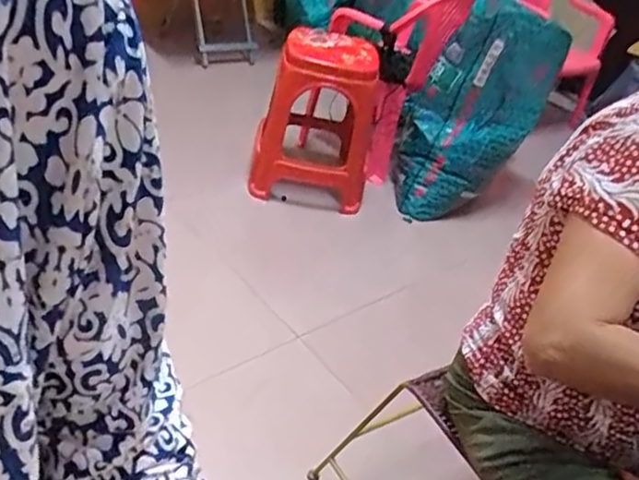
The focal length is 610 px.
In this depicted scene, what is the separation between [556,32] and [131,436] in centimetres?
160.7

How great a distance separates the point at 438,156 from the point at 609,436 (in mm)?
1158

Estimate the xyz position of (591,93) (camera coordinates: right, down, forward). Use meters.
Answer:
(1.125, -0.605, 2.538)

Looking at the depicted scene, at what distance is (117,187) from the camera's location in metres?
0.226

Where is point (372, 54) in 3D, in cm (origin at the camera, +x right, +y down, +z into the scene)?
(14.3, -49.6, 163.8)

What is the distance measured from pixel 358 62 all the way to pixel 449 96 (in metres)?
0.259

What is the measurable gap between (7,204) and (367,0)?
2311 millimetres

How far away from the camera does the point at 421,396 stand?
0.889 meters

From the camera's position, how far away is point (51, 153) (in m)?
0.199

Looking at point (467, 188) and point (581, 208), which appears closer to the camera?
point (581, 208)

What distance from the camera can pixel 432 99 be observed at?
168.5 cm

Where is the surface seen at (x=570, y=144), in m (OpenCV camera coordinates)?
(0.285, -0.108, 0.697)

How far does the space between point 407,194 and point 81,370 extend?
5.316ft

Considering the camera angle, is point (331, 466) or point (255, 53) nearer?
point (331, 466)

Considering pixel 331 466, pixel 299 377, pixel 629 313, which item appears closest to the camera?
pixel 629 313

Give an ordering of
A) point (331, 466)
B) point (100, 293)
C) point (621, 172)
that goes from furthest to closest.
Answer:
point (331, 466) → point (621, 172) → point (100, 293)

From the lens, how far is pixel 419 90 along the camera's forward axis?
1.742m

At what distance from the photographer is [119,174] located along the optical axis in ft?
0.738

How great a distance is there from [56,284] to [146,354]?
0.069 metres

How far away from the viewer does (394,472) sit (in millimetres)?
1160

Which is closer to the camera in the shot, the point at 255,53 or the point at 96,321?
the point at 96,321

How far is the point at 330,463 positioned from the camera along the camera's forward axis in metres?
1.090

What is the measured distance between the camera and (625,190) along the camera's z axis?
0.585 meters
